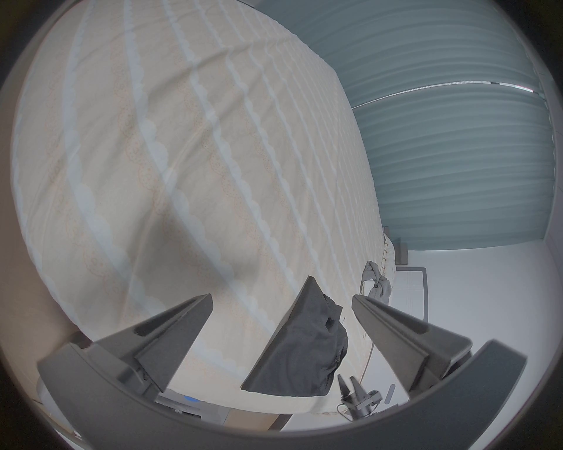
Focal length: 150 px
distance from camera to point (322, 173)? Approximately 13.7 inches.
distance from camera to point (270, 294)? Approximately 8.0 inches.
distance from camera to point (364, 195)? Approximately 28.6 inches.
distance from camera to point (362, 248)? Approximately 23.8 inches.
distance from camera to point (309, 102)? Approximately 13.3 inches.
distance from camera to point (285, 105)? Approximately 10.1 inches.
